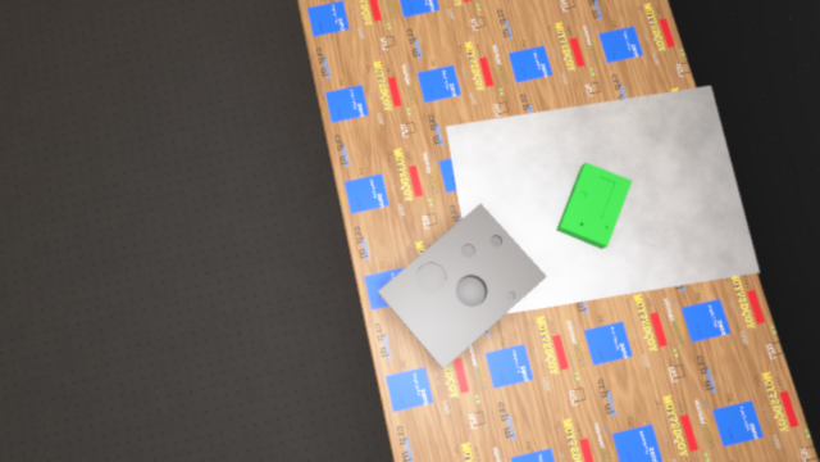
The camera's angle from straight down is 10 deg.
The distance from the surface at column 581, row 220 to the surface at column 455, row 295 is 9 inches.
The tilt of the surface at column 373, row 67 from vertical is 90 deg.
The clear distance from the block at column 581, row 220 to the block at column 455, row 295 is 3 inches.
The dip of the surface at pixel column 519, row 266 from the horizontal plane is 0 deg.
